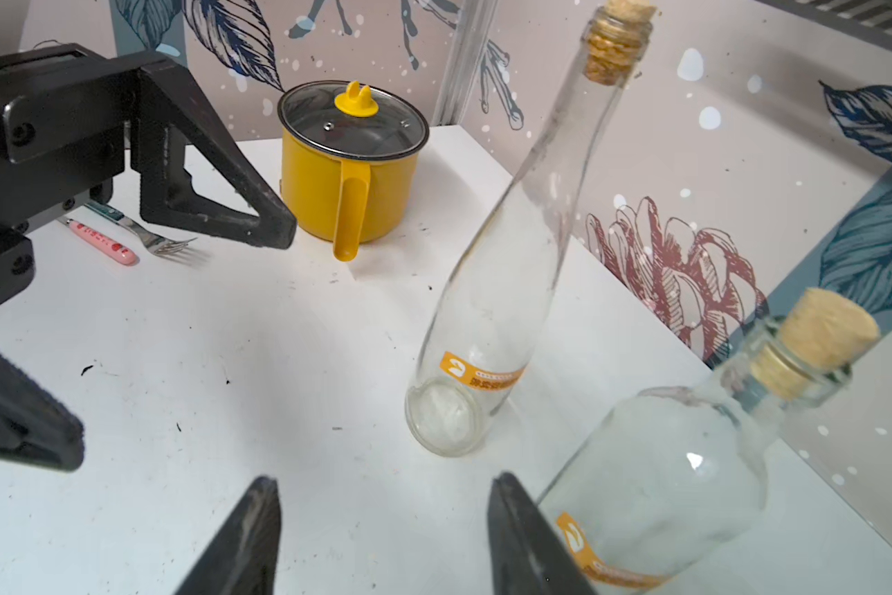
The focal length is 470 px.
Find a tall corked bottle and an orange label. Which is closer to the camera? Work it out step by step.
Tall corked bottle: at (495, 298), depth ~ 28.9 cm
Orange label: at (477, 379), depth ~ 32.0 cm
Depths: 28.9 < 32.0
Closer to the camera: tall corked bottle
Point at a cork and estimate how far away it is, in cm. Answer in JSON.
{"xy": [827, 330], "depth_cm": 16.0}
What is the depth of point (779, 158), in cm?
47.5
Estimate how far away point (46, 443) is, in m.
0.101
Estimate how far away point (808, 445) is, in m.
0.478
